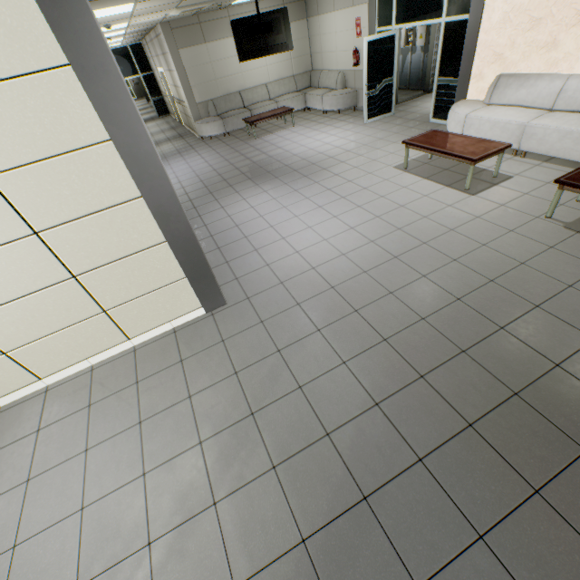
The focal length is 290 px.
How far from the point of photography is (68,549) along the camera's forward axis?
7.06 ft

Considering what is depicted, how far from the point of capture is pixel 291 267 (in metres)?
4.17

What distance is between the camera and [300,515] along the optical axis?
2.05 meters

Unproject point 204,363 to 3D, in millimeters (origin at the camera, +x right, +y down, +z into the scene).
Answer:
(-940, 811, 3184)

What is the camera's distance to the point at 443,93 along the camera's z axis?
7117 millimetres

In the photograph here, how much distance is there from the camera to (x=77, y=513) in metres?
2.32

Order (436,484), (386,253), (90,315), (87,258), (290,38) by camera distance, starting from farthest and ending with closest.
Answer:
(290,38) → (386,253) → (90,315) → (87,258) → (436,484)

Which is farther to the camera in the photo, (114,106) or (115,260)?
(115,260)

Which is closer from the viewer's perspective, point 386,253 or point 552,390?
point 552,390

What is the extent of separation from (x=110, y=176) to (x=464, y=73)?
7658 mm

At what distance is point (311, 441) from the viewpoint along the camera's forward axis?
2398 mm

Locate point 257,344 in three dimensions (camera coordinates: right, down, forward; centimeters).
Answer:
(-36, 61, 325)

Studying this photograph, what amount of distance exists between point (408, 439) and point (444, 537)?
593 mm

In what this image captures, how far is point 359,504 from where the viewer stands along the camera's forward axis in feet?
6.69

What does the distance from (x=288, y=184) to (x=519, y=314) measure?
4.90m

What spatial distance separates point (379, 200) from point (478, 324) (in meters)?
2.95

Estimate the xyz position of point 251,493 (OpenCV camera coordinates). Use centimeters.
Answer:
(-29, 155, 221)

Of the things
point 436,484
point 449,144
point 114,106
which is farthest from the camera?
point 449,144

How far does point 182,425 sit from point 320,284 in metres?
2.23

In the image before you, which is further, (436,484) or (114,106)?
(114,106)

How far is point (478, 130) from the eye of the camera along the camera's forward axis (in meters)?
5.78

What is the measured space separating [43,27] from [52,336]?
2675 mm

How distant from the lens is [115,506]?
2307 millimetres
